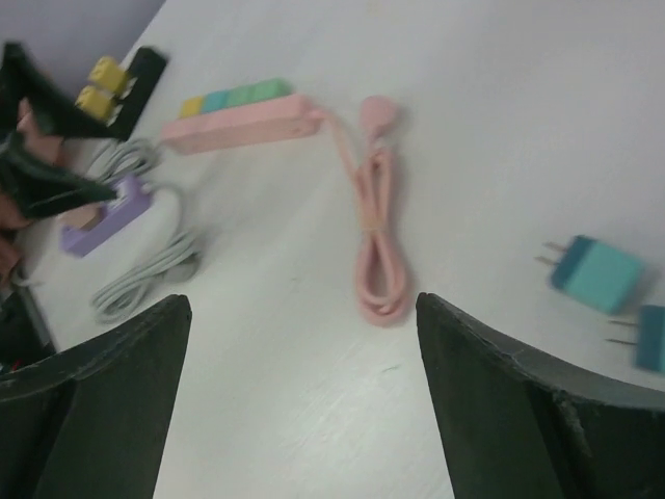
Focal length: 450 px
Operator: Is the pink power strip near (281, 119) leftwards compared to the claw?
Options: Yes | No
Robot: Yes
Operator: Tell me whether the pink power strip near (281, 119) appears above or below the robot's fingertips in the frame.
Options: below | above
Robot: above
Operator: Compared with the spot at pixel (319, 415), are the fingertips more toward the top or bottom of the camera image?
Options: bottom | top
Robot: top
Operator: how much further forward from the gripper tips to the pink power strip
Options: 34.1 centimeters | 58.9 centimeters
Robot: 34.1 centimeters
